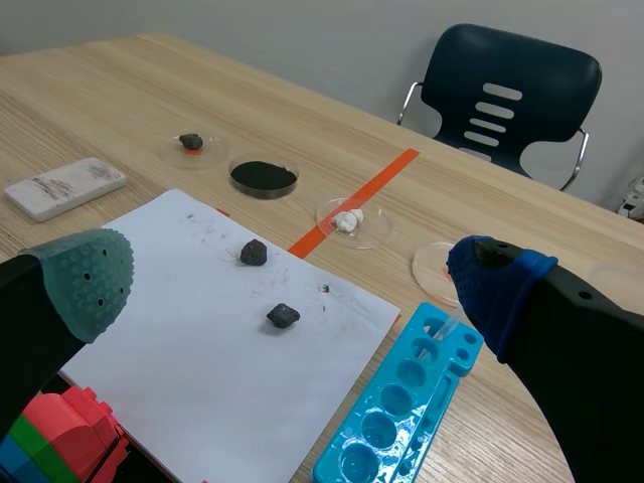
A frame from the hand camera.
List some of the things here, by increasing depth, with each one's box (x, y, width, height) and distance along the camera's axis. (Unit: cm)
blue test tube rack: [312, 303, 171, 180], 22.5 cm
red plastic block: [61, 386, 57, 64], 24.5 cm
white paper sheet: [63, 190, 335, 293], 30.6 cm
black rock: [267, 303, 33, 26], 33.2 cm
black rock: [239, 239, 29, 28], 38.6 cm
clear petri dish: [413, 242, 46, 65], 42.3 cm
white rock: [332, 211, 26, 22], 44.7 cm
clear petri dish: [316, 198, 76, 52], 46.4 cm
petri dish with black powder: [229, 153, 70, 46], 50.3 cm
black rock: [179, 134, 24, 16], 52.0 cm
clear petri dish: [159, 132, 69, 38], 53.9 cm
dark blue chair: [397, 24, 205, 166], 113.3 cm

